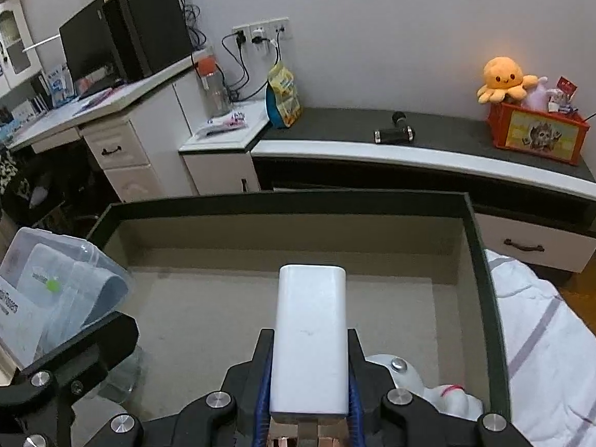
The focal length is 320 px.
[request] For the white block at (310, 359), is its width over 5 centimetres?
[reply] No.
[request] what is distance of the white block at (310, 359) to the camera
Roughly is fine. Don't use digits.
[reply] Nine centimetres.
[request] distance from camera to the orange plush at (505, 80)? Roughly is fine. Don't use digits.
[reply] Seventy centimetres.
